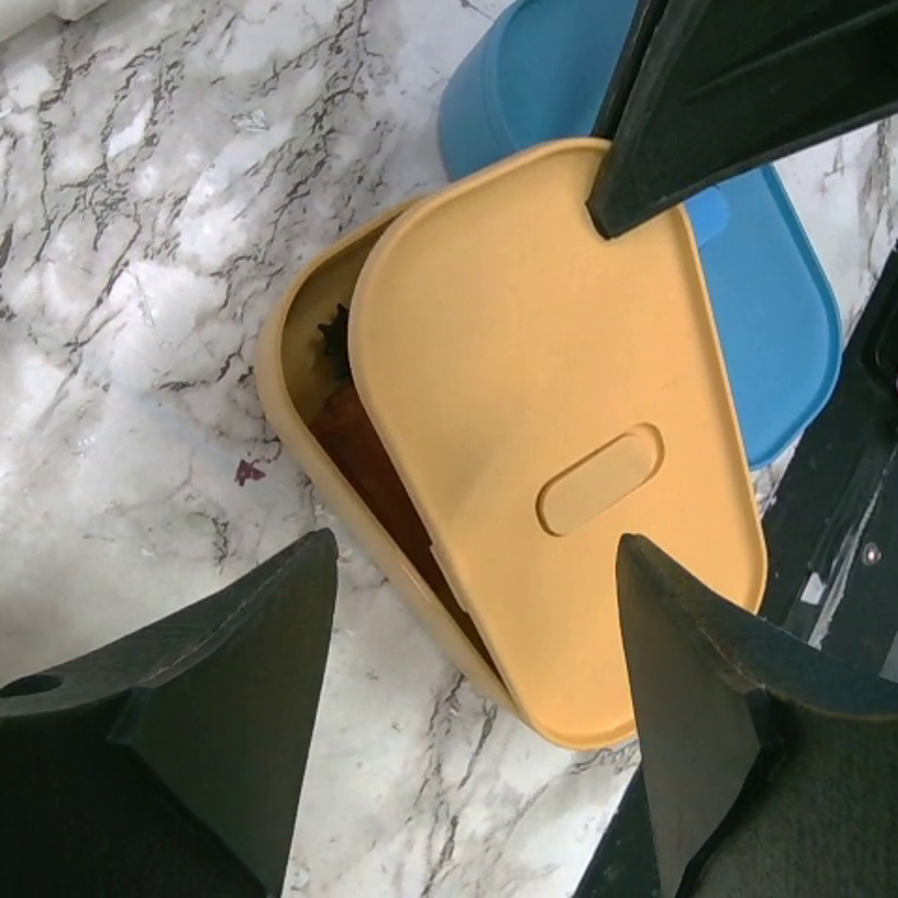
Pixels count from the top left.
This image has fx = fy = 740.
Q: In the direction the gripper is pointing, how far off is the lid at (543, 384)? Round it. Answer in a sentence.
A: Looking down the gripper's axis, the fingertips are behind the lid at (543, 384) by 6cm.
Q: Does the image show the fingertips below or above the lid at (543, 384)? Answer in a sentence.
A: In the image, the fingertips are below the lid at (543, 384).
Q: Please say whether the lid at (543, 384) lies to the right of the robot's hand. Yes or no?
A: Yes.
